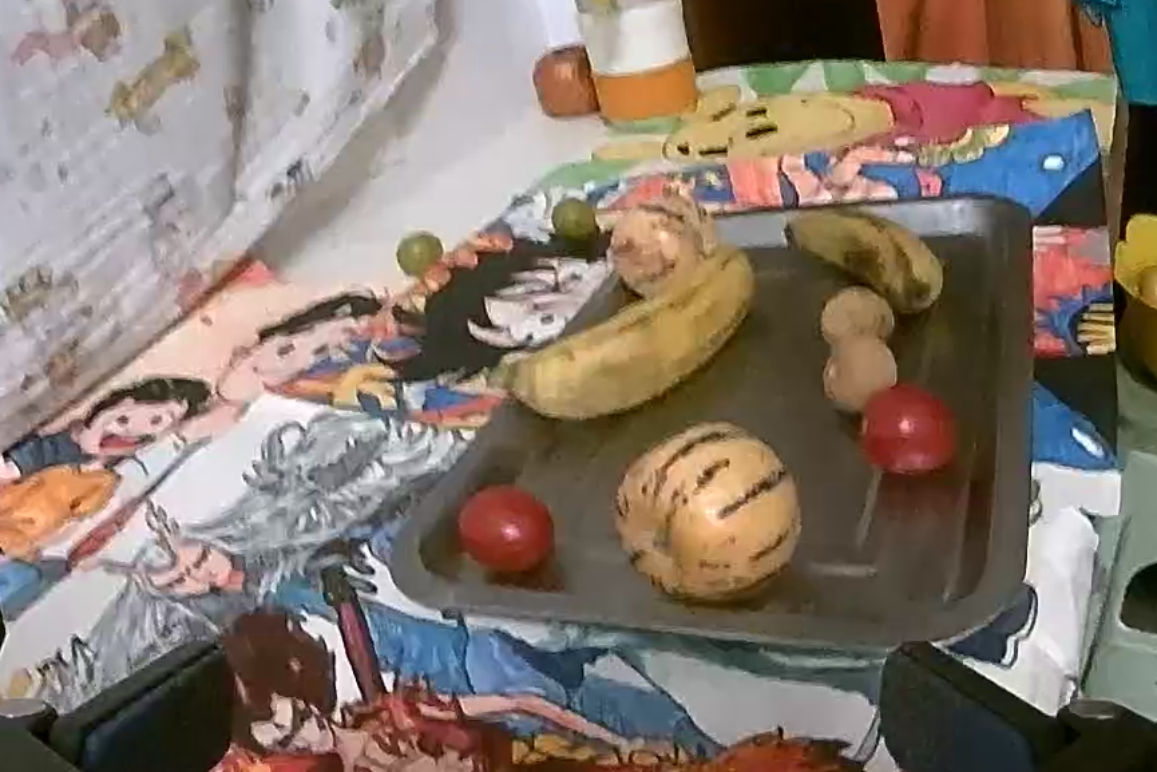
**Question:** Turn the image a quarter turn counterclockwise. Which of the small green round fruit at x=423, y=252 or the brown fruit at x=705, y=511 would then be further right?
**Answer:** the brown fruit

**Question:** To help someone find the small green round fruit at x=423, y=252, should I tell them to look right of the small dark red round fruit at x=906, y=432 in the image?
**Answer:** no

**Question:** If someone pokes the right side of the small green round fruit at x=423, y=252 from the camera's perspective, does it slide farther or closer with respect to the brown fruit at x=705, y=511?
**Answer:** farther

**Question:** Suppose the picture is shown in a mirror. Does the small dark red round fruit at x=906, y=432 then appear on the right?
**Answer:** no

